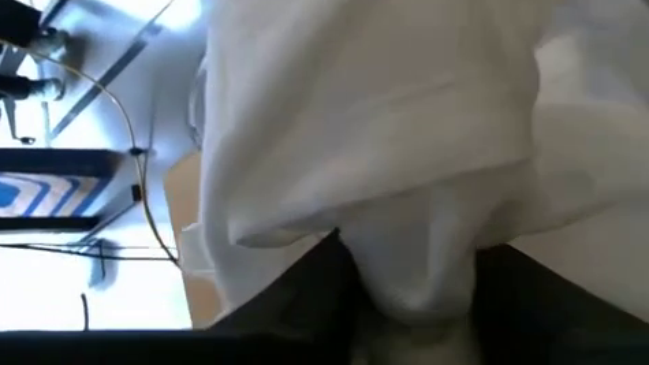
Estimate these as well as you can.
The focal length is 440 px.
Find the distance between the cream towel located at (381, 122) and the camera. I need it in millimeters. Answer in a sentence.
The cream towel located at (381, 122) is at a depth of 80 mm.
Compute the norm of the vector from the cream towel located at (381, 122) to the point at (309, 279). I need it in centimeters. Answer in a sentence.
The segment joining the cream towel located at (381, 122) and the point at (309, 279) has a length of 3.0 cm.
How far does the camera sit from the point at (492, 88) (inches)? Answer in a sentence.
From where the picture was taken, the point at (492, 88) is about 3.1 in away.
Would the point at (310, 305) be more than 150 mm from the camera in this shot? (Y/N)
N
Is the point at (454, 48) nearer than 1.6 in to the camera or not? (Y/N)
N
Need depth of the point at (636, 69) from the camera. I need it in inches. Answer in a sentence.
The camera sees the point at (636, 69) at a depth of 7.3 in.
